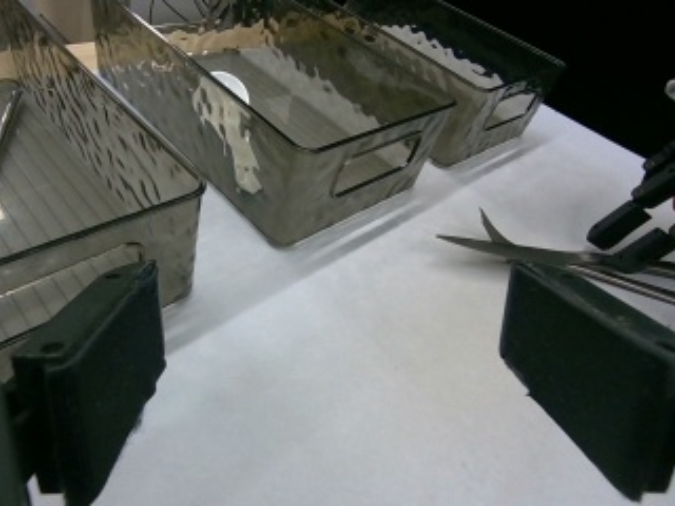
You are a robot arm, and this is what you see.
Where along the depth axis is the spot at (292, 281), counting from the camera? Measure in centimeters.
27.7 cm
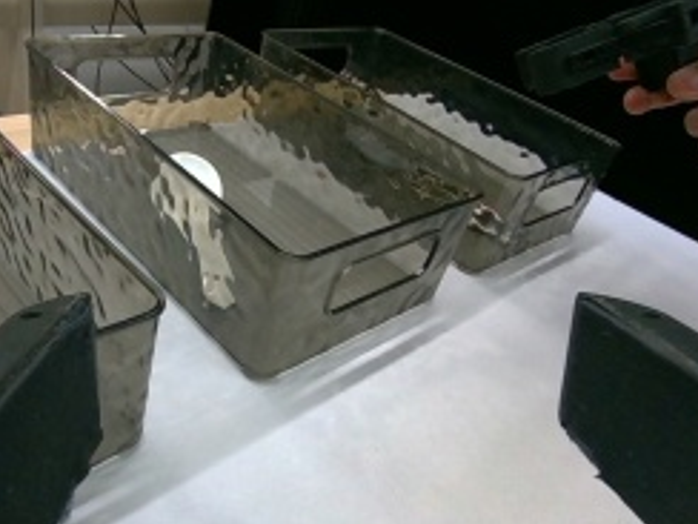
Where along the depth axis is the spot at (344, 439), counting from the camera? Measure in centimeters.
28.6 cm
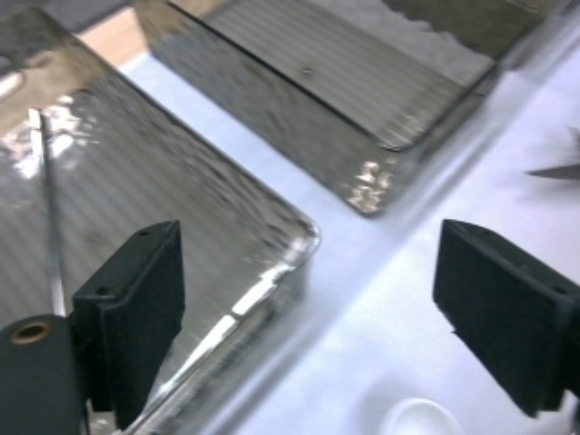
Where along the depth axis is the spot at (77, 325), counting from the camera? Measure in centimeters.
6.6 cm
